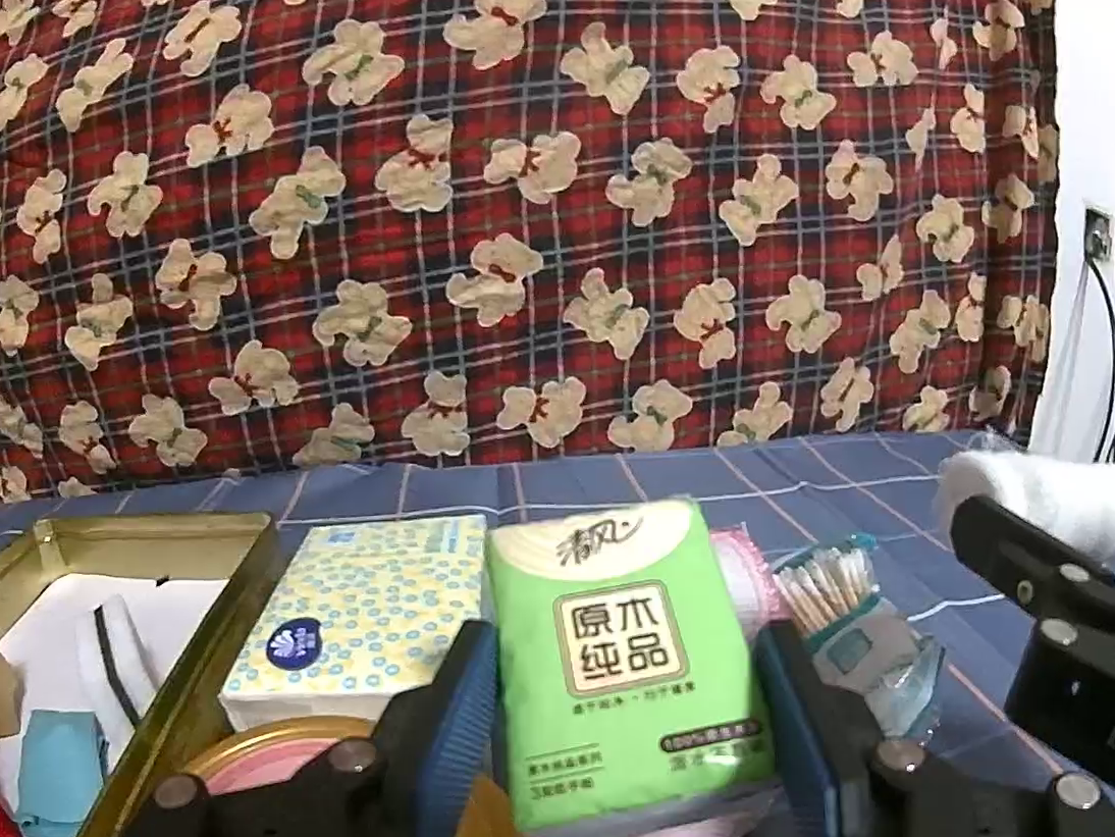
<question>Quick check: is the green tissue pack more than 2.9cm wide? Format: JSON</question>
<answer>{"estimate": true}</answer>
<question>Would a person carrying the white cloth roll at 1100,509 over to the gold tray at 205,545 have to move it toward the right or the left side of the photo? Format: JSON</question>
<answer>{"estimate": "left"}</answer>
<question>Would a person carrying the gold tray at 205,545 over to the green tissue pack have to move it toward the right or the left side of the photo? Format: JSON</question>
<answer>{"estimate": "right"}</answer>
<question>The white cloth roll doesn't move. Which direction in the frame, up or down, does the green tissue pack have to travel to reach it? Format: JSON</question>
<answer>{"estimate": "up"}</answer>
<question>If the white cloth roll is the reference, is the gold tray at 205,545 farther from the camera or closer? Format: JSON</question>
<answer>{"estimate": "farther"}</answer>
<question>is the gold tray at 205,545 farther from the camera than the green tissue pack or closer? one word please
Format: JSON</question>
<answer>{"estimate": "farther"}</answer>
